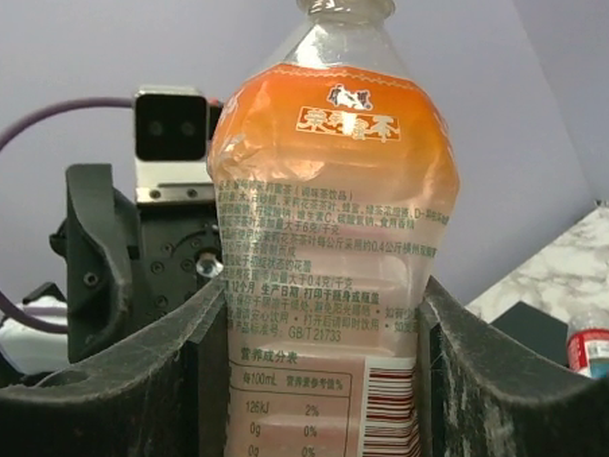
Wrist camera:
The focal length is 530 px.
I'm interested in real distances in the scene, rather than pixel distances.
The direct distance between the spot at 159,72 and the spot at 555,264 works out to 694 millimetres.
The spot at 577,205 is at a depth of 979 millimetres.
Ranking the spot at 159,72 and the spot at 287,309 by depth, the farther comes out as the spot at 159,72.
Depth comparison of the spot at 27,336 and the spot at 233,42: the farther is the spot at 233,42.
Looking at the spot at 555,264 and the spot at 150,390, what sits nearer the lens is the spot at 150,390.
The spot at 233,42 and the spot at 577,205 are 703 millimetres apart.
As the crow flies, the spot at 150,390 to the spot at 27,336 is 489 millimetres.
